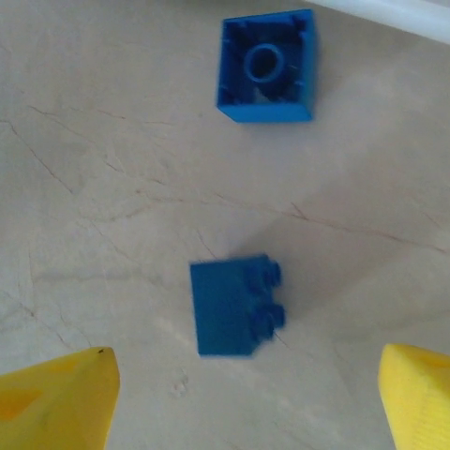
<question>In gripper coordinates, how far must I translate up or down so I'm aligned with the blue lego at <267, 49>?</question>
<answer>7.1 cm up.</answer>
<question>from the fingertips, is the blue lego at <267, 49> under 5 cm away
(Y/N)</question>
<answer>N.</answer>
